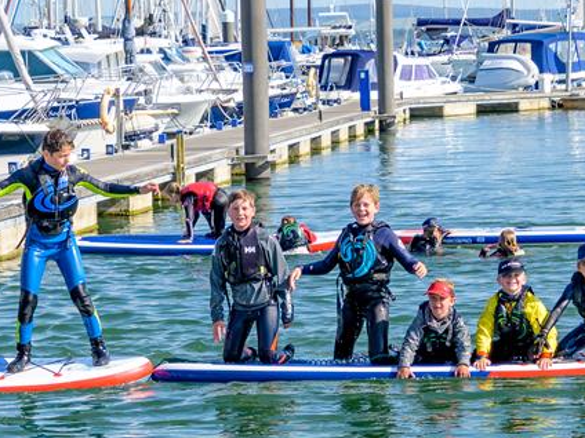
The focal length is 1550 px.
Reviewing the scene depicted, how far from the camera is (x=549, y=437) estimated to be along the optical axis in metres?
9.94

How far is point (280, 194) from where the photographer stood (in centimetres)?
2644

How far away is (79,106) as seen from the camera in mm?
30326

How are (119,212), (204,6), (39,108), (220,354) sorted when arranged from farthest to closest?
(204,6), (39,108), (119,212), (220,354)

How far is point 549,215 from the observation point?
22.8m

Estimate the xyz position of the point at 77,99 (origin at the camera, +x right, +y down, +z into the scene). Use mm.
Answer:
(-4231, -2358, 30434)

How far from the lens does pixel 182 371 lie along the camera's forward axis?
11.6 meters

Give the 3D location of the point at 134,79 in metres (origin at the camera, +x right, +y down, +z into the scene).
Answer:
(-3.60, -3.19, 35.19)

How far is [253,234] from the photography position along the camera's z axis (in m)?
10.7

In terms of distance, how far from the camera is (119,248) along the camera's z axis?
755 inches

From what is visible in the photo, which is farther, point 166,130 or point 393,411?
point 166,130

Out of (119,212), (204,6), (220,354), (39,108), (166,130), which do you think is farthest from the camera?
(204,6)

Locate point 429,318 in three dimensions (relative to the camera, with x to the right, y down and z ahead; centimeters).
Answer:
(99, 72, 1127)

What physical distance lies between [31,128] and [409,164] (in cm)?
826

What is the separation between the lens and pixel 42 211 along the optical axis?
10.9 m

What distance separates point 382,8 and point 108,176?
1610cm

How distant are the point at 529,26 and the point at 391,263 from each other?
55.9 meters

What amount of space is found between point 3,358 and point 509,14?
6007cm

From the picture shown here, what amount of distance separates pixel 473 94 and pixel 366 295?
3763 cm

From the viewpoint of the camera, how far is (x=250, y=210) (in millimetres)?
10588

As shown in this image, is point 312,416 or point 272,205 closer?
point 312,416

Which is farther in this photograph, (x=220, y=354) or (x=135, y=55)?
(x=135, y=55)

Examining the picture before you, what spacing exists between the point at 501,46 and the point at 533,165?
75.2ft
